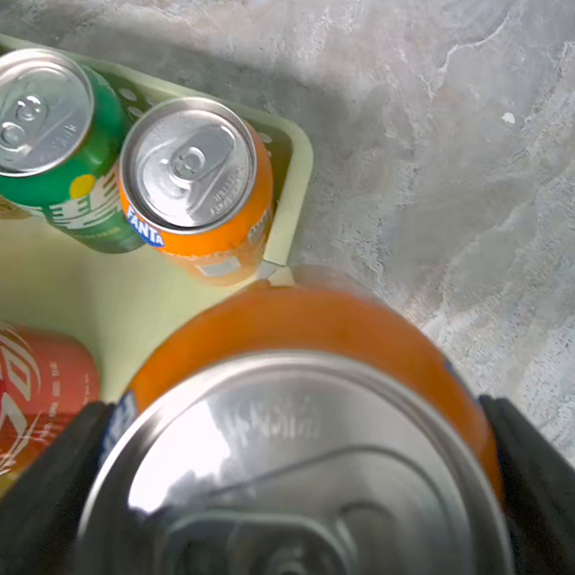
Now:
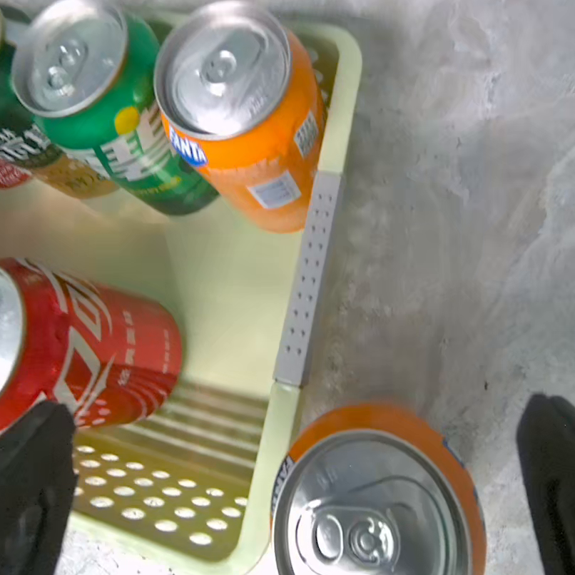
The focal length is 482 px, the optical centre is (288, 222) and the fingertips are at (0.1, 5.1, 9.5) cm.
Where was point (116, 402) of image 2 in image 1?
[31, 452]
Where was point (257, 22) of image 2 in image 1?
[227, 122]
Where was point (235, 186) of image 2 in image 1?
[182, 261]
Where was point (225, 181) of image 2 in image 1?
[174, 257]
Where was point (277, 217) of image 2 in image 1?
[214, 280]
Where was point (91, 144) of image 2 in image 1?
[40, 203]
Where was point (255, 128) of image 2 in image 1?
[215, 227]
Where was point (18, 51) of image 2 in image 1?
out of view
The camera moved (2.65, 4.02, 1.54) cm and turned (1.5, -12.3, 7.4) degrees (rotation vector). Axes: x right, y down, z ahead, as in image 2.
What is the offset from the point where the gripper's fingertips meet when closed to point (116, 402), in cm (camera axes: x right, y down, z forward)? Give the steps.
Same point in image 1: (31, 452)
Lens distortion: small
With the camera's turn undone = (31, 452) rotated by (-1.5, 12.3, -7.4) degrees = (179, 472)
Disparity in y = 472 − 402 = 70 px
Pixels from centre = 472 − 222 = 250 px
Depth = (focal length × move down − pixels from centre × move ahead) ÷ disparity = (482 × 4.02 − 250 × 1.54) ÷ 70 = (1937.64 − 385) ÷ 70 = 1552.64 ÷ 70 = 22.2 cm
Right of the camera ≈ -8.0 cm
Down from the camera ≈ 7.7 cm
Offset = (right, down, depth) − fingertips = (-8.0, 7.7, 22.2) − (0.1, 5.1, 9.5) = (-8.1, 2.6, 12.7) cm
Between the fingers? no
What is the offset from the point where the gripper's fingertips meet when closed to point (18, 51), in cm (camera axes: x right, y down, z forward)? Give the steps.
Same point in image 1: out of view, so can't triangulate
Estimated depth ≈ 21.7 cm
Right of the camera ≈ -12.2 cm
Down from the camera ≈ -7.2 cm
Offset = (right, down, depth) − fingertips = (-12.2, -7.2, 21.7) − (0.1, 5.1, 9.5) = (-12.3, -12.3, 12.2) cm
Between the fingers? no
